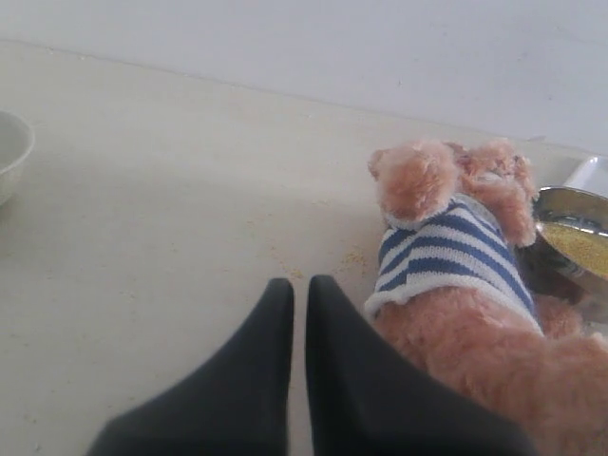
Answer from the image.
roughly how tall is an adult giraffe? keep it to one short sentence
an adult giraffe is roughly 4.5 to 5.5 metres tall.
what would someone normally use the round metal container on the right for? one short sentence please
it's normally used for holding food or ingredients.
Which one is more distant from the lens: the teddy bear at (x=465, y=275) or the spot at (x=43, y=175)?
The spot at (x=43, y=175)
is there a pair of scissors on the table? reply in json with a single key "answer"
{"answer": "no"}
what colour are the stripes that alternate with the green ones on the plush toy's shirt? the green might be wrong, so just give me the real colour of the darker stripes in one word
blue
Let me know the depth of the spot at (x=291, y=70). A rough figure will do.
About 643 mm
